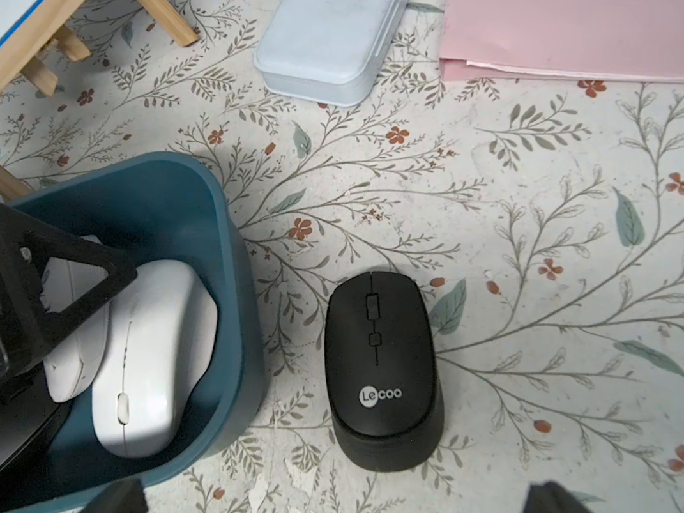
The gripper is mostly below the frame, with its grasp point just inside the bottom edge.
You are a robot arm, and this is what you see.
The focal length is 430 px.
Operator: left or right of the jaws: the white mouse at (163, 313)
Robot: left
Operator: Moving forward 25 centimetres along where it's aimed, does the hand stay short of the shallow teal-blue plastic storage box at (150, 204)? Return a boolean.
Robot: False
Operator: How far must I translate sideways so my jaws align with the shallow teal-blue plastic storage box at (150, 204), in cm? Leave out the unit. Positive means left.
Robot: 12.2
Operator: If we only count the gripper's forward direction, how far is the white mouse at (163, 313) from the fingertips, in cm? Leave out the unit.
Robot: 14.8
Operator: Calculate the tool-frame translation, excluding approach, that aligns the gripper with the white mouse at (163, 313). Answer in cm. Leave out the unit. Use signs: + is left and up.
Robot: (10.4, -5.0)
